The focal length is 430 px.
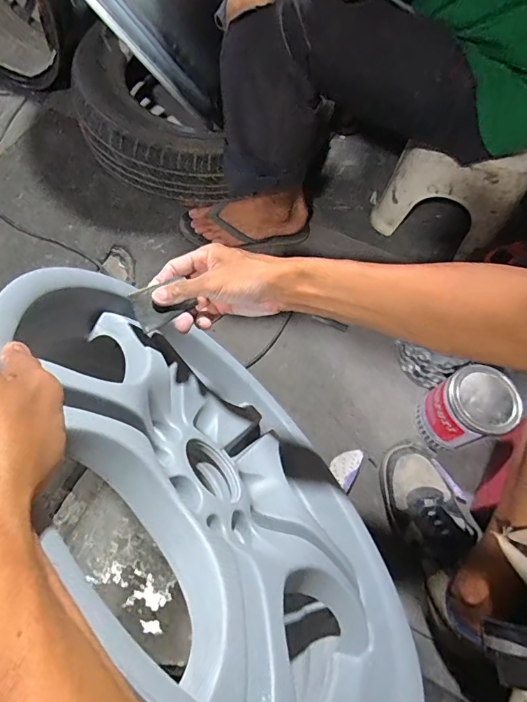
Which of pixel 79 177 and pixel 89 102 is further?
pixel 79 177

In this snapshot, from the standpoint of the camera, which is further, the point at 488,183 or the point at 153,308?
the point at 488,183

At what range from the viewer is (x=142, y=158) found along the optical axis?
74.6 centimetres

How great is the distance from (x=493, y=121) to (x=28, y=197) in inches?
32.63

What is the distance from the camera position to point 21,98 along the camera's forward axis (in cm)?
93.0

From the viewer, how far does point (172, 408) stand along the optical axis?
1.424 ft

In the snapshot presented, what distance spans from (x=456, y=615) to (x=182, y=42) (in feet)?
2.794

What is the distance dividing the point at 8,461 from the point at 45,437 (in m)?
0.022

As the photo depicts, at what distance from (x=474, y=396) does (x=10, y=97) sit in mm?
1118

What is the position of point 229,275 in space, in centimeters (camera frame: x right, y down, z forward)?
(-3.2, -7.3, 40.3)

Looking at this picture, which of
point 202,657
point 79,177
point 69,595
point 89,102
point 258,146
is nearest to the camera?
point 69,595

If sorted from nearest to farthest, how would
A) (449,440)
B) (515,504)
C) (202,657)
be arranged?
(202,657), (515,504), (449,440)

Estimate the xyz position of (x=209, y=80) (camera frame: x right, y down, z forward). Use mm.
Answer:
(-86, -434, 656)

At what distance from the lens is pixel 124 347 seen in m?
0.443

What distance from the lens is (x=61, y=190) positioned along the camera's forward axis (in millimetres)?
847

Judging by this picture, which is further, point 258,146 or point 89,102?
point 89,102

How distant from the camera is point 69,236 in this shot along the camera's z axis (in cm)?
81.9

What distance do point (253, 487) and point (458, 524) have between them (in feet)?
1.157

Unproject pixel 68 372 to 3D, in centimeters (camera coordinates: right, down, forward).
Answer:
(-14.0, 1.4, 30.7)

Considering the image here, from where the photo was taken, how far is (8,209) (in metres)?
0.826

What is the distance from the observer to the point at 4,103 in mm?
911

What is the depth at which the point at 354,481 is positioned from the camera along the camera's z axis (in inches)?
27.02

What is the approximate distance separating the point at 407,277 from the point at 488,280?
0.064 meters
